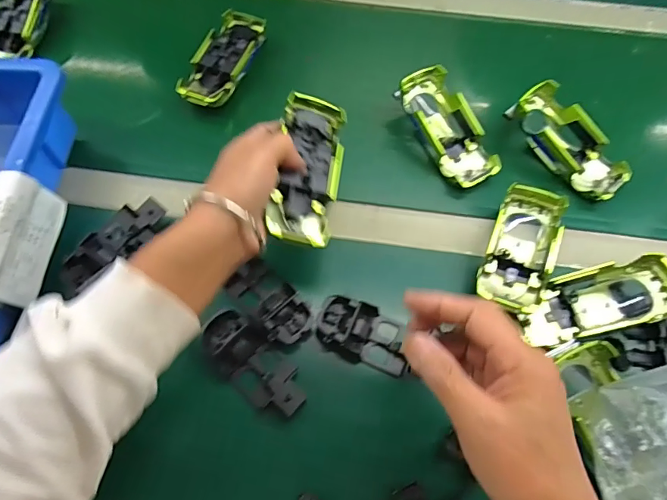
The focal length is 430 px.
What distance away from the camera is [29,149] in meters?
0.349

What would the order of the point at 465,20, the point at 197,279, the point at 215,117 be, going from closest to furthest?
the point at 197,279 → the point at 215,117 → the point at 465,20

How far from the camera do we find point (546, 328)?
15.04 inches

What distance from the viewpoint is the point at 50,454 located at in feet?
0.745

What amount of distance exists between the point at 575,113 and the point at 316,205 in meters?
0.303

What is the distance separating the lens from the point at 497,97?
556 millimetres

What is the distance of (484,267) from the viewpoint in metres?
0.384

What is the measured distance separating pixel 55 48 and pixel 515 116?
0.561 metres

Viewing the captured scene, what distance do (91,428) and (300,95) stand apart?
293mm

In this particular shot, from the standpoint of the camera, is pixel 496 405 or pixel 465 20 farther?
pixel 465 20

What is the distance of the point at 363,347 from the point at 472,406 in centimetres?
14.5

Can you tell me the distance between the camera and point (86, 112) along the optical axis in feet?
1.482

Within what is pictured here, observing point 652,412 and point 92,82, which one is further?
point 92,82

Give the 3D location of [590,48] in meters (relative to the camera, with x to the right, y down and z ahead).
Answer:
(0.325, -0.257, 0.559)

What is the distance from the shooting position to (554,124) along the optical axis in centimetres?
47.8

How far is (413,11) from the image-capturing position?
1.866 ft

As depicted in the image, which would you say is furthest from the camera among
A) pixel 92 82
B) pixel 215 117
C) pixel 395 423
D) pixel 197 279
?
pixel 215 117

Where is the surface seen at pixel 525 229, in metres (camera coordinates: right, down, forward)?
(0.184, -0.020, 0.420)

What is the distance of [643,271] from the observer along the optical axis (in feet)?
1.257

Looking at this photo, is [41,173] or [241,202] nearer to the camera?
[241,202]

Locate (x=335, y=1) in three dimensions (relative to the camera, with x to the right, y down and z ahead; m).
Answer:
(0.002, -0.328, 0.564)

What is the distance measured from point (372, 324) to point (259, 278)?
0.108 metres

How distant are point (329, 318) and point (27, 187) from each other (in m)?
0.272
